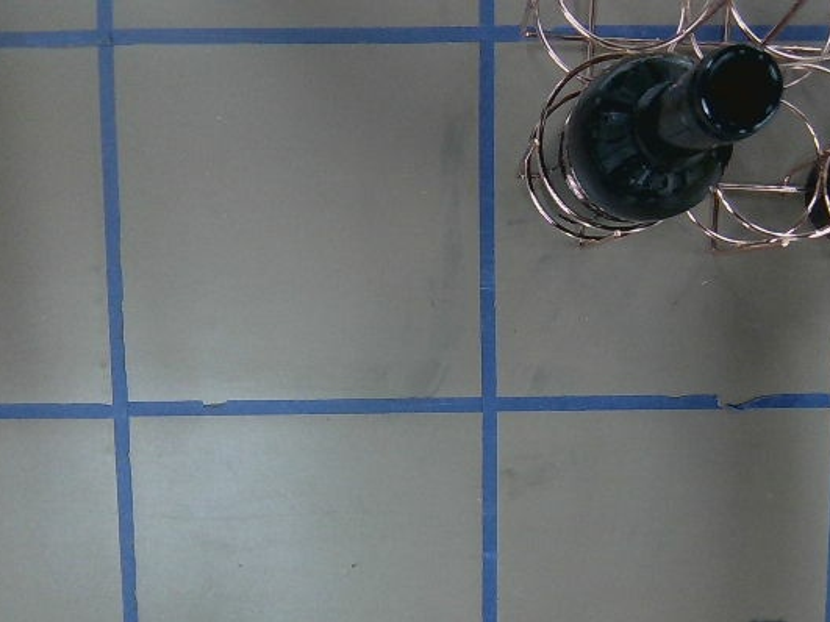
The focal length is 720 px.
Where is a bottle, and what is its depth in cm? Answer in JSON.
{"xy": [649, 132], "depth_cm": 27.6}
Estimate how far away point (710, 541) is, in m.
0.492
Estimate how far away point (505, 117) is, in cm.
46.4
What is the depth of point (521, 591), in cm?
49.3
